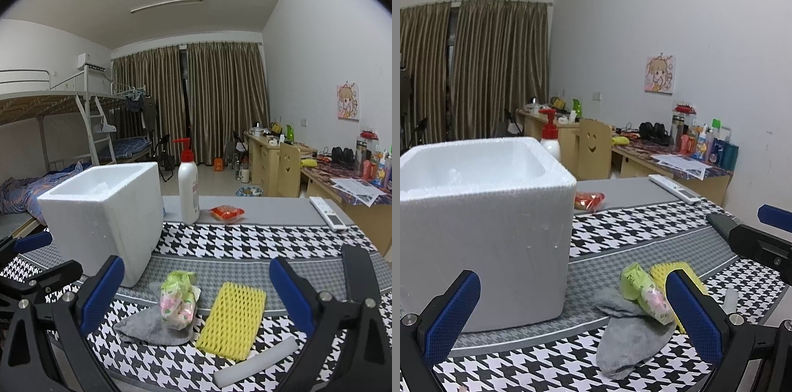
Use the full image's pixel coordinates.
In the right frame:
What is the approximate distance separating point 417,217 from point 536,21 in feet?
13.819

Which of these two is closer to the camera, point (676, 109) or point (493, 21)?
point (676, 109)

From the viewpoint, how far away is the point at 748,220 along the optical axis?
3.508 feet

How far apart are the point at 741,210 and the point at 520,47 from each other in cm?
378.8

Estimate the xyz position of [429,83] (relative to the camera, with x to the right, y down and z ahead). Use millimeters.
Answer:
(-2534, -1829, 2465)

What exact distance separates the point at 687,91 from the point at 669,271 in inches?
55.30

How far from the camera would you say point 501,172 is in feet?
0.925

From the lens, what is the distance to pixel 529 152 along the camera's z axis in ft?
0.803

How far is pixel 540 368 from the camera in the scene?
163 mm

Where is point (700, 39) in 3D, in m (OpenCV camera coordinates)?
(0.719, -1.027, 1.101)

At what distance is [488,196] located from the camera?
0.437ft

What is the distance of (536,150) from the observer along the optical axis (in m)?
0.238

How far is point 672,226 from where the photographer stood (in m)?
0.453

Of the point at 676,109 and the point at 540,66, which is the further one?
the point at 540,66

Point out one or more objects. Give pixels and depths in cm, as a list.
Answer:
- white foam box [476, 236]: 13.9 cm
- table [644, 236]: 40.5 cm

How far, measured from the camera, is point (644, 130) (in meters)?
1.443

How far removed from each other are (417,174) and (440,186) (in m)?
0.121

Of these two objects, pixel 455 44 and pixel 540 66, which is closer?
pixel 455 44
